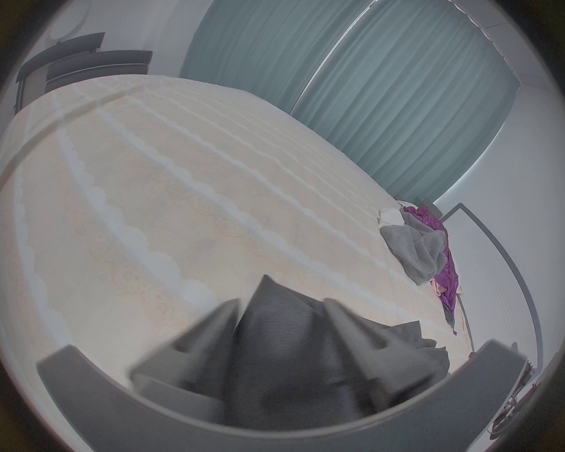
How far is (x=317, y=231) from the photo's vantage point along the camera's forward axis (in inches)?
7.37

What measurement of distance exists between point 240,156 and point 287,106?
1.388m

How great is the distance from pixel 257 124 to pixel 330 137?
1.136m

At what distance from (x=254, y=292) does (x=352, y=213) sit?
10.33 inches

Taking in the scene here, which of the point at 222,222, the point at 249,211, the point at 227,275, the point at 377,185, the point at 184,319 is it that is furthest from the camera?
the point at 377,185

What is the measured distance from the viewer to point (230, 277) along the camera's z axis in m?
0.100

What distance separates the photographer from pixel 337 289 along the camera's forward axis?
0.143 meters

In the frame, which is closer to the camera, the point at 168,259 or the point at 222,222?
the point at 168,259

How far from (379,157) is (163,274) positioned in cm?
160.4

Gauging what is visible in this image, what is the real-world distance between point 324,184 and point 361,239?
13.8cm

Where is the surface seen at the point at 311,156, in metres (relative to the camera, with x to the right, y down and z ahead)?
(0.083, -0.200, 0.408)

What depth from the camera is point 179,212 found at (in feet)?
0.353

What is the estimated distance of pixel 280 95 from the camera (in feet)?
3.705

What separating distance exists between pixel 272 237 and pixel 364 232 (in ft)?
0.670

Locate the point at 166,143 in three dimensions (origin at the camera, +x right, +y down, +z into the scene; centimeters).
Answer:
(-14.1, -10.2, 14.6)

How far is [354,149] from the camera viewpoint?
3.982 ft

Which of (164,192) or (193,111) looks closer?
(164,192)

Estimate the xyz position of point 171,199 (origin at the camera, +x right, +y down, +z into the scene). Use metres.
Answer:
(-0.092, -0.022, 0.110)

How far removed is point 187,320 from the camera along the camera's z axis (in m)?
0.070

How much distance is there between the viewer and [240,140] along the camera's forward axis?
24.2cm

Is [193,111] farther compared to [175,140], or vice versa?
[193,111]

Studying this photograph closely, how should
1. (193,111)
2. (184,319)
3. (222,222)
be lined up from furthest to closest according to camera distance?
(193,111) > (222,222) > (184,319)

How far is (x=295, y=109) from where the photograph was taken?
46.11 inches
